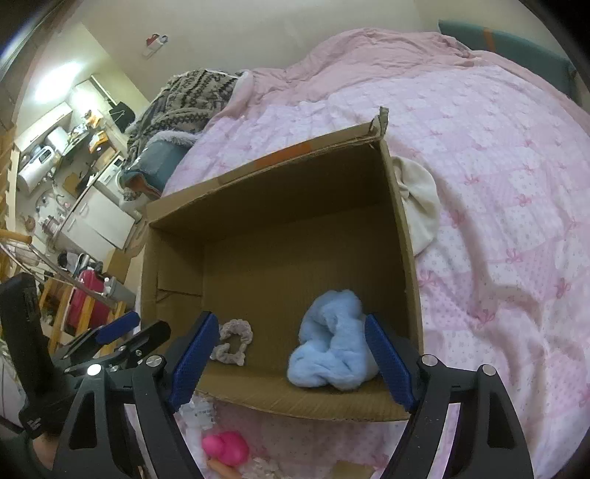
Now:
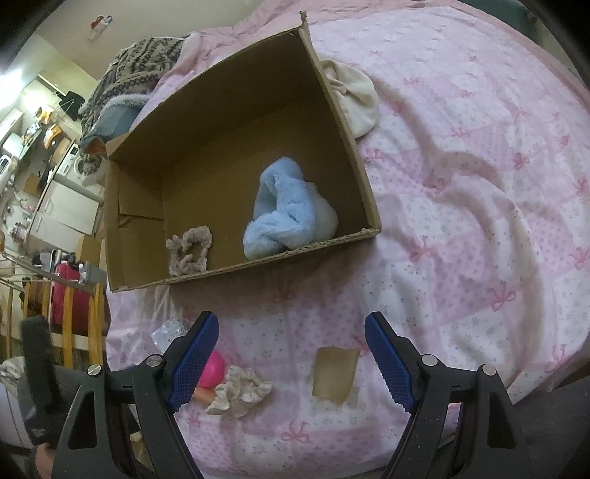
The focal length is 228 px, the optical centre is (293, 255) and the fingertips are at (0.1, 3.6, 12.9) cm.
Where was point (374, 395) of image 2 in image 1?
out of view
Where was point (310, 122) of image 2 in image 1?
[371, 238]
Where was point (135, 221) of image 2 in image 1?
[172, 296]
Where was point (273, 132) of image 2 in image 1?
[331, 241]
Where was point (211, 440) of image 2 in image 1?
out of view
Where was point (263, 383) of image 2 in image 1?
[284, 477]
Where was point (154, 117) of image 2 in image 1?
[203, 201]
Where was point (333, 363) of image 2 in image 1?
[349, 473]
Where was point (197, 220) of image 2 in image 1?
[238, 308]
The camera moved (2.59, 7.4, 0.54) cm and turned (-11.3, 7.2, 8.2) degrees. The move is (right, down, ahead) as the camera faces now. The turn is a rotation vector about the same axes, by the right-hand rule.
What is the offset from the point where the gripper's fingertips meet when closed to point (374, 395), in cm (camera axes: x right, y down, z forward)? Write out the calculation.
Same point in image 1: out of view, so can't triangulate
Depth ~ 13.7 cm
Right of the camera ~ 6.0 cm
Down from the camera ~ 10.3 cm
From the fingertips = (right, down, depth) - fingertips = (6.0, 10.3, 13.7) - (0.1, 3.6, 12.9) = (5.9, 6.7, 0.8) cm
Between the fingers? no
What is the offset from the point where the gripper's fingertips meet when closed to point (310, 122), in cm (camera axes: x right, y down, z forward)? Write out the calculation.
Same point in image 1: (371, 238)
Lens distortion: too large to triangulate
Depth ~ 21.8 cm
Right of the camera ~ 1.9 cm
Down from the camera ~ -14.6 cm
From the fingertips = (right, down, depth) - fingertips = (1.9, -14.6, 21.8) - (0.1, 3.6, 12.9) = (1.8, -18.2, 8.9) cm
Between the fingers? no
